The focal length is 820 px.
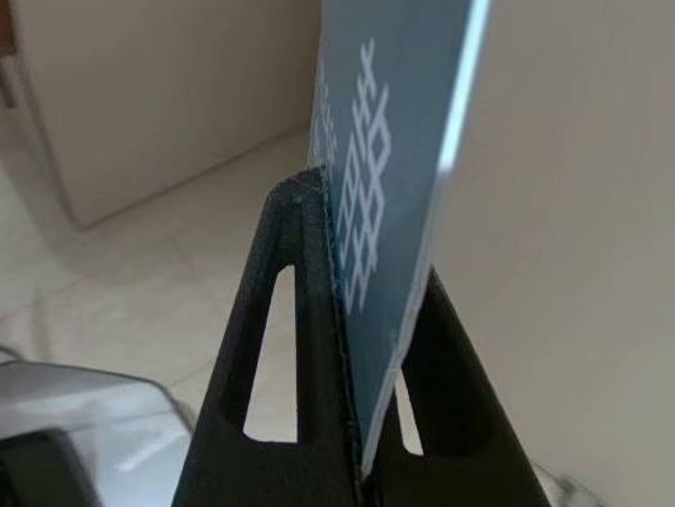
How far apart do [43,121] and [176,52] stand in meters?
0.177

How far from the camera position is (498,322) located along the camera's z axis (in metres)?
0.754

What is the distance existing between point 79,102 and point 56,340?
0.974ft

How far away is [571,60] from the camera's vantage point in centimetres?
51.7

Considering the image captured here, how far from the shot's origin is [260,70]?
1070mm

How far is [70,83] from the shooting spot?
897 mm

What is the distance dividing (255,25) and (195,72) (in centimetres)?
9.4

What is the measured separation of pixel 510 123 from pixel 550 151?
3.3 cm

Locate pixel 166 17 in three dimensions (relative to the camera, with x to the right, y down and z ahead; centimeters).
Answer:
(-19.4, -26.9, 91.4)

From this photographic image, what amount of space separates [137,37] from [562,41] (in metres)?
0.551

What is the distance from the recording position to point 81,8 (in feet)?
2.753

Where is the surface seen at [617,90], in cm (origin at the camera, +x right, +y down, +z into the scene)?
(16.6, -9.8, 50.8)

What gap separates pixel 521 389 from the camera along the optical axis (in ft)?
2.653

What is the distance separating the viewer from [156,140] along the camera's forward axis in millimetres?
1043

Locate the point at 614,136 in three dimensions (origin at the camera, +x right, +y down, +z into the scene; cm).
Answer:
(17.2, -7.4, 53.3)

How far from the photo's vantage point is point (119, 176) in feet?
3.456

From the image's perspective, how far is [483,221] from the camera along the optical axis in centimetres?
67.9

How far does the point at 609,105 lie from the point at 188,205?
2.276 feet
